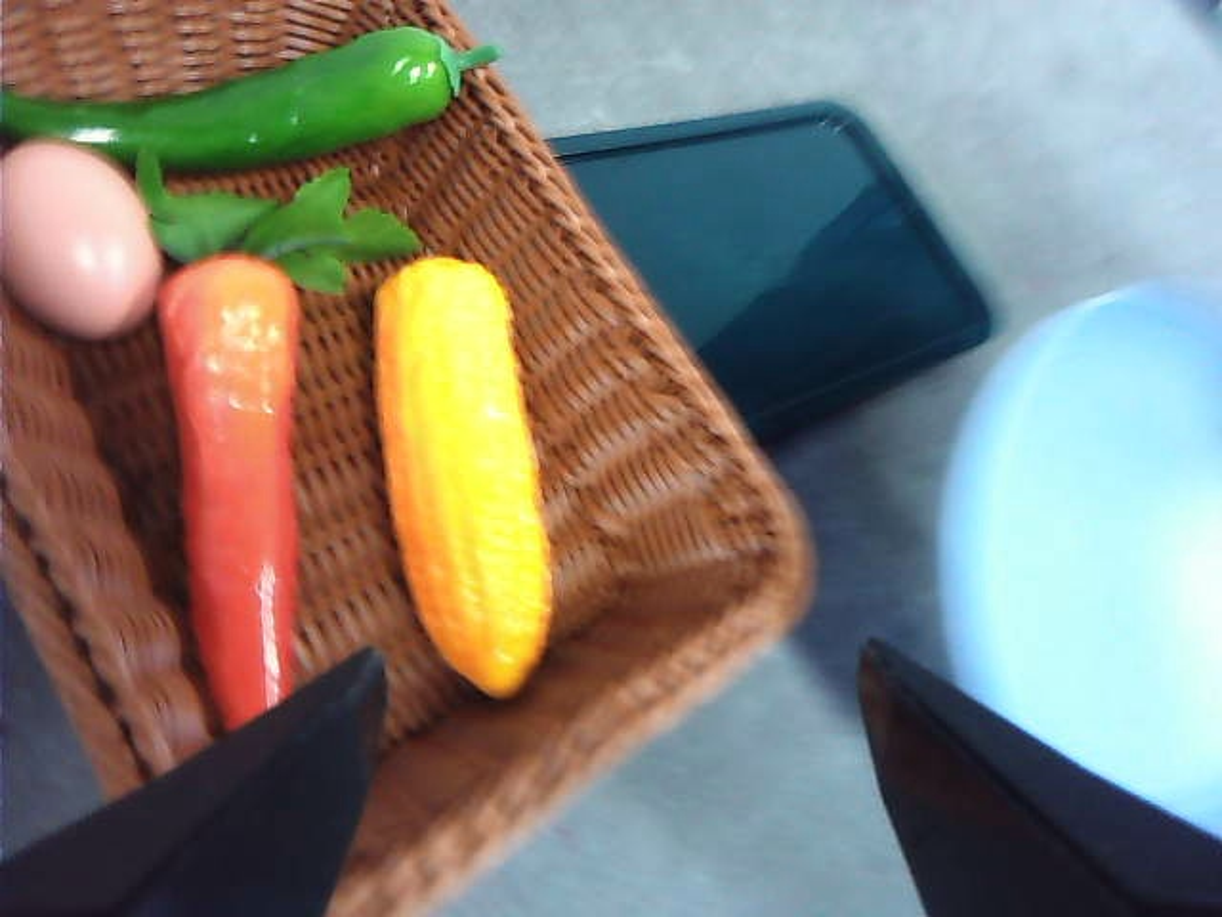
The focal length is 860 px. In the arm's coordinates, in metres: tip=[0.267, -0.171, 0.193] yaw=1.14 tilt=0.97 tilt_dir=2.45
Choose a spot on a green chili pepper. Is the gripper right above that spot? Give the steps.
Green chili pepper: at (270, 115)
Going straight down, the gripper lands at: (474, 804)
Gap right in the image: about -0.089 m
Gap up in the image: about 0.217 m
Image right, in the arm's axes = (cos(yaw), sin(yaw)) = (cos(1.14), sin(1.14)) = (0.418, 0.909)
Image up, in the arm's axes = (-sin(yaw), cos(yaw)) = (-0.909, 0.418)
Move = gap right * image right + gap up * image up = -0.089 * (0.418, 0.909) + 0.217 * (-0.909, 0.418) = (-0.234, 0.010) m
New position = tip + move = (0.267, -0.171) + (-0.234, 0.010) = (0.033, -0.161) m
Length of the move = sqrt((-0.234)^2 + 0.010^2) = 0.234 m
Lined up (within 0.02 m)? 0.234 >= 0.02, so no
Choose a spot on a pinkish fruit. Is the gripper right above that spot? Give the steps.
Pinkish fruit: at (75, 234)
Going straight down, the gripper lands at: (474, 804)
Gap right in the image: about -0.127 m
Gap up in the image: about 0.144 m
Image right, in the arm's axes = (cos(yaw), sin(yaw)) = (cos(1.14), sin(1.14)) = (0.418, 0.909)
Image up, in the arm's axes = (-sin(yaw), cos(yaw)) = (-0.909, 0.418)
Move = gap right * image right + gap up * image up = -0.127 * (0.418, 0.909) + 0.144 * (-0.909, 0.418) = (-0.184, -0.055) m
New position = tip + move = (0.267, -0.171) + (-0.184, -0.055) = (0.083, -0.226) m
Length of the move = sqrt((-0.184)^2 + (-0.055)^2) = 0.192 m
Lined up (within 0.02 m)? 0.192 >= 0.02, so no
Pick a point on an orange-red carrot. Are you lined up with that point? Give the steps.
Orange-red carrot: at (235, 480)
Going straight down, the gripper lands at: (474, 804)
Gap right in the image: about -0.071 m
Gap up in the image: about 0.083 m
Image right, in the arm's axes = (cos(yaw), sin(yaw)) = (cos(1.14), sin(1.14)) = (0.418, 0.909)
Image up, in the arm's axes = (-sin(yaw), cos(yaw)) = (-0.909, 0.418)
Move = gap right * image right + gap up * image up = -0.071 * (0.418, 0.909) + 0.083 * (-0.909, 0.418) = (-0.105, -0.030) m
New position = tip + move = (0.267, -0.171) + (-0.105, -0.030) = (0.162, -0.201) m
Length of the move = sqrt((-0.105)^2 + (-0.030)^2) = 0.109 m
Lined up (within 0.02 m)? 0.109 >= 0.02, so no
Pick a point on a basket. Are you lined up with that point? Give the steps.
Basket: at (659, 505)
Going straight down, the gripper lands at: (474, 804)
Gap right in the image: about 0.060 m
Gap up in the image: about 0.106 m
Image right, in the arm's axes = (cos(yaw), sin(yaw)) = (cos(1.14), sin(1.14)) = (0.418, 0.909)
Image up, in the arm's axes = (-sin(yaw), cos(yaw)) = (-0.909, 0.418)
Move = gap right * image right + gap up * image up = 0.060 * (0.418, 0.909) + 0.106 * (-0.909, 0.418) = (-0.071, 0.099) m
New position = tip + move = (0.267, -0.171) + (-0.071, 0.099) = (0.196, -0.072) m
Length of the move = sqrt((-0.071)^2 + 0.099^2) = 0.122 m
Lined up (within 0.02 m)? 0.122 >= 0.02, so no
